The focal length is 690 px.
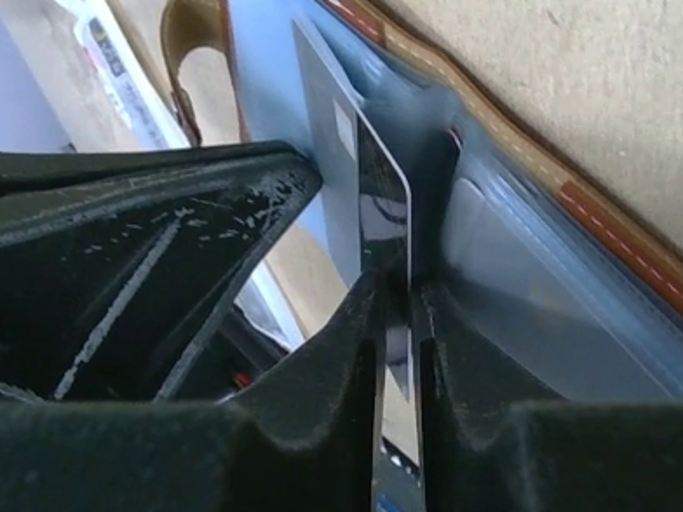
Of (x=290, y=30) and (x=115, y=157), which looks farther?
(x=115, y=157)

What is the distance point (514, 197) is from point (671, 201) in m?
0.025

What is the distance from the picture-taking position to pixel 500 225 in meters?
0.116

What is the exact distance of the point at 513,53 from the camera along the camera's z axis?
0.345 ft

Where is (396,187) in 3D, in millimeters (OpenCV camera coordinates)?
(11, -14, 134)

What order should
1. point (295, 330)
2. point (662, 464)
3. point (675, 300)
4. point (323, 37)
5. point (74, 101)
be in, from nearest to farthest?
point (662, 464)
point (675, 300)
point (323, 37)
point (295, 330)
point (74, 101)

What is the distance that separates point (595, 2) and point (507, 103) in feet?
0.092

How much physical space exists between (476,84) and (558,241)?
0.103ft

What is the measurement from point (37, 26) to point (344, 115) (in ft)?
1.191

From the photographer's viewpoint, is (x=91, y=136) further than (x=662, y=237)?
Yes

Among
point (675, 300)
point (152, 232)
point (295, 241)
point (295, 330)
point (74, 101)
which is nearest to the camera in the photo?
point (675, 300)

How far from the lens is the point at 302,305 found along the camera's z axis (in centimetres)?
29.4

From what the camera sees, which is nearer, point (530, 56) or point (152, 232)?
point (530, 56)

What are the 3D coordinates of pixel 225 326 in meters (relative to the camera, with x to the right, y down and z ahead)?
(-0.068, 0.041, 0.417)

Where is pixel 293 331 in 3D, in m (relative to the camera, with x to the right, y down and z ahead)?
(-0.021, 0.034, 0.317)

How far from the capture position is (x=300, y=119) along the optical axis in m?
0.164

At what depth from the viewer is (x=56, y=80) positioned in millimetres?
485

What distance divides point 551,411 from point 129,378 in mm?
157

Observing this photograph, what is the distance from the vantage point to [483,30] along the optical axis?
0.354 ft

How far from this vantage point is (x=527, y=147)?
10.9 cm

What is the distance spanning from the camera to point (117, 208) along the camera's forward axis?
0.156 metres

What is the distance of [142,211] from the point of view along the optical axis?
161mm

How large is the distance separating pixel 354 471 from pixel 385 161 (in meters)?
0.068
